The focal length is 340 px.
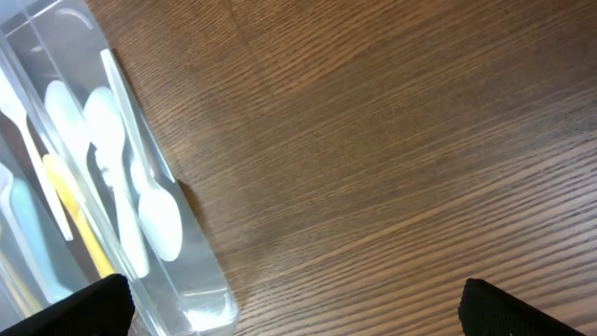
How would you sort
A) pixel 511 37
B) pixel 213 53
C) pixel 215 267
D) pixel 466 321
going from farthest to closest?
1. pixel 215 267
2. pixel 213 53
3. pixel 511 37
4. pixel 466 321

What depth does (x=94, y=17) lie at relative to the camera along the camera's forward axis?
0.816 feet

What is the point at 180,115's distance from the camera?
0.841ft

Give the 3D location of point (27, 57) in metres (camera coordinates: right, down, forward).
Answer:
(-0.213, -0.087, 0.262)

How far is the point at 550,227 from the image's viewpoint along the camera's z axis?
233 millimetres

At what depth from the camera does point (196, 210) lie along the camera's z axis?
0.899ft

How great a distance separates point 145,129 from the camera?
10.38 inches

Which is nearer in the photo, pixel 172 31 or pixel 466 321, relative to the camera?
pixel 466 321

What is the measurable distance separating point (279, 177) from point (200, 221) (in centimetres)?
7.7

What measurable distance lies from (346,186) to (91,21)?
0.226 metres

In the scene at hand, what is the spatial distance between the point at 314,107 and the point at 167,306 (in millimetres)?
218

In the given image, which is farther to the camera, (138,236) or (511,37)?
(138,236)

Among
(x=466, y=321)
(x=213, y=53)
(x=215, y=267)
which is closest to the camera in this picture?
(x=466, y=321)

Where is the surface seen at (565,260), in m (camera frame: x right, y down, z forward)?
(0.186, 0.065, 0.237)

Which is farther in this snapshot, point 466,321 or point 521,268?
point 521,268

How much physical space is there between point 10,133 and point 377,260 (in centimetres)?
31.8

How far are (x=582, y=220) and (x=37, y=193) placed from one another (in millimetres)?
424

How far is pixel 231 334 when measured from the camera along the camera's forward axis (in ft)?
0.977

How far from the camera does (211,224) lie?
10.82 inches

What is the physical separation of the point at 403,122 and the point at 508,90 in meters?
0.067

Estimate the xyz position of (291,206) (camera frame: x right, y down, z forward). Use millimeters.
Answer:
(-5, 30, 260)

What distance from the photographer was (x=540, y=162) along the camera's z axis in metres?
0.225

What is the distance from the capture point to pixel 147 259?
29.0 cm
